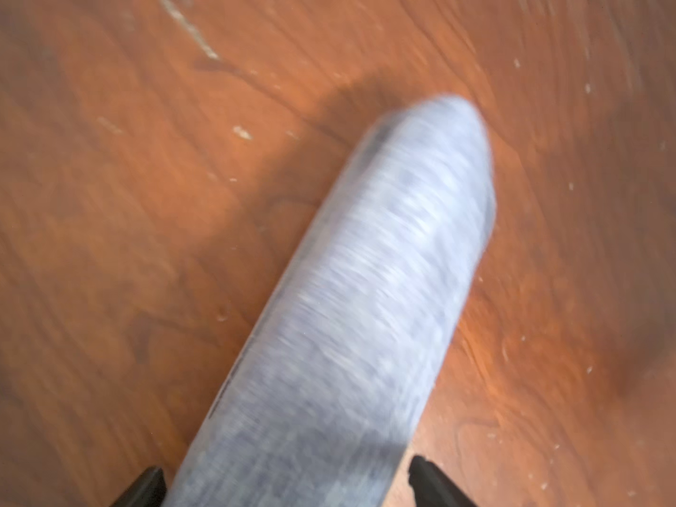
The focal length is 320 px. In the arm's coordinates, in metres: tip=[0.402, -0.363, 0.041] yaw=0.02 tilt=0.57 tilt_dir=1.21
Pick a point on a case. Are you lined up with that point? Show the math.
Case: pixel (362, 296)
Spot straight below the gripper: (294, 470)
Error right in the picture ≈ 0.016 m
Error up in the picture ≈ 0.049 m
Picture right, in the arm's axes = (cos(yaw), sin(yaw)) = (cos(0.02), sin(0.02)) = (1.000, 0.020)
Picture up, in the arm's axes = (-sin(yaw), cos(yaw)) = (-0.020, 1.000)
Move = error right · picture right + error up · picture up = 0.016 · (1.000, 0.020) + 0.049 · (-0.020, 1.000) = (0.015, 0.049) m
Goal = tip + move = (0.402, -0.363) + (0.015, 0.049) = (0.417, -0.314) m
Length of the move = √(0.015² + 0.049²) = 0.051 m
Lined up (within 0.02 m)? 0.051 ≥ 0.02, so no
